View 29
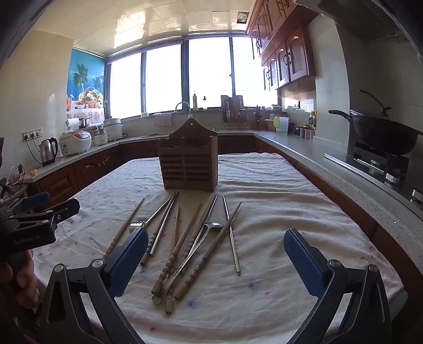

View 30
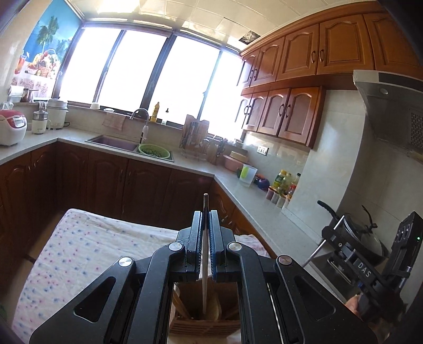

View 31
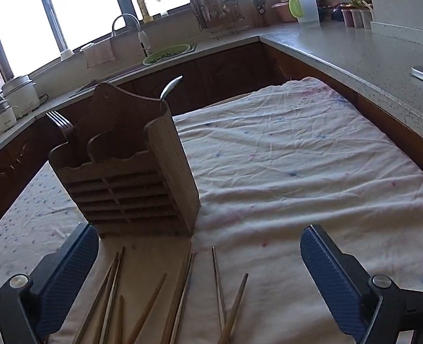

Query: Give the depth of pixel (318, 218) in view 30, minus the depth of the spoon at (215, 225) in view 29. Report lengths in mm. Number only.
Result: 432
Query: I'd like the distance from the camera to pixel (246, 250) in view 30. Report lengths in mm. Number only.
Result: 76
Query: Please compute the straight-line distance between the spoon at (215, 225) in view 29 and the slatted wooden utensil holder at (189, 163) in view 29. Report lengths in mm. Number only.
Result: 187
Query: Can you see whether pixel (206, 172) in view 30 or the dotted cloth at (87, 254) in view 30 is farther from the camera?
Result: pixel (206, 172) in view 30
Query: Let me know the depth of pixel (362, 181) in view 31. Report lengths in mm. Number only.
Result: 289
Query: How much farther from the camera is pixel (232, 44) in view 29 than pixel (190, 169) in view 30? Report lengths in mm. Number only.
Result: 383
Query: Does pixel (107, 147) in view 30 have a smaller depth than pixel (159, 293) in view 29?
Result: No
